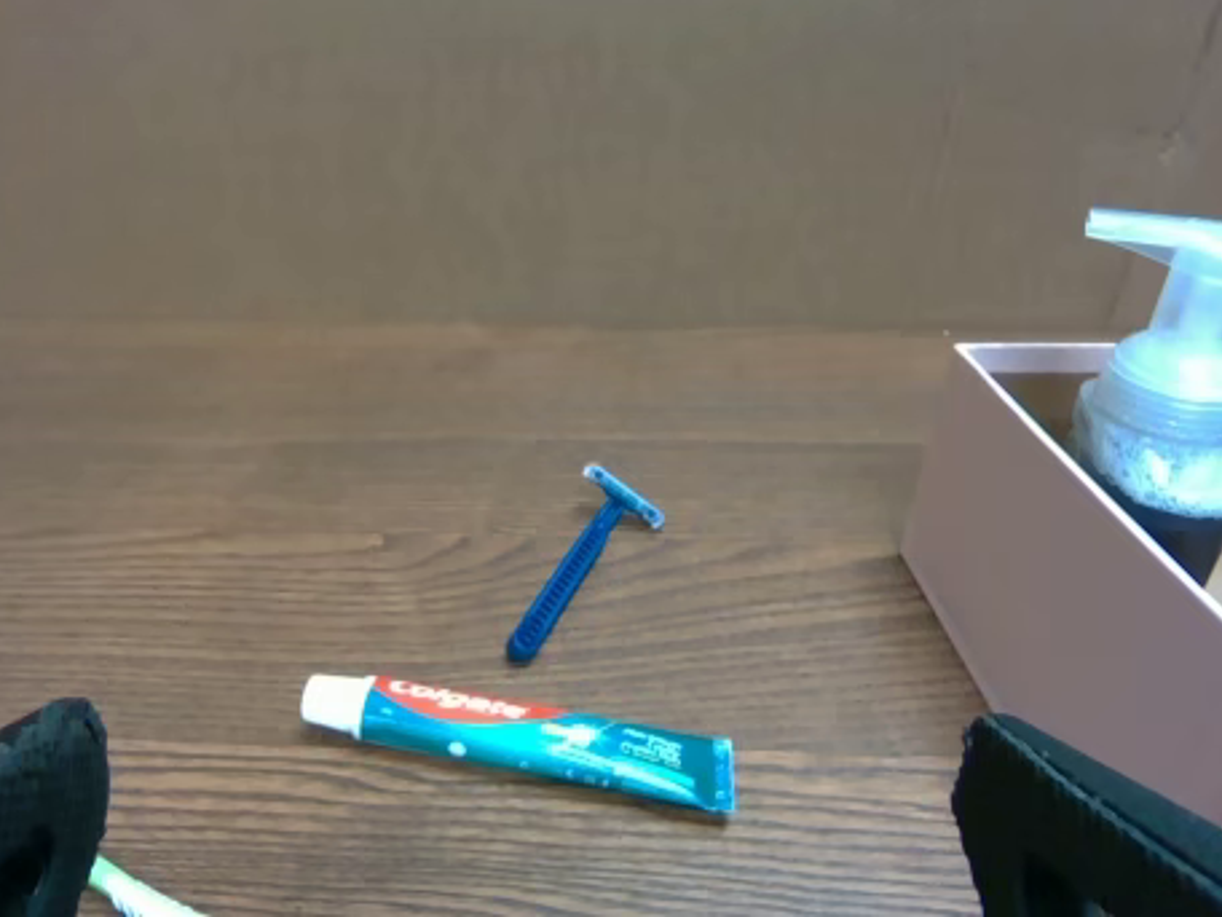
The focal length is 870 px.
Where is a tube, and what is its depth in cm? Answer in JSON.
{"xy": [574, 746], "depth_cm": 27.9}
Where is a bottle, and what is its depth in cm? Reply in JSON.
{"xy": [1164, 411], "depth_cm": 26.2}
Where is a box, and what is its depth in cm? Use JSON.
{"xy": [1217, 687], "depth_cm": 20.4}
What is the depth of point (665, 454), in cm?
46.5
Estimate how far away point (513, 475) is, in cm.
44.6
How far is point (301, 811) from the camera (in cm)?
27.6
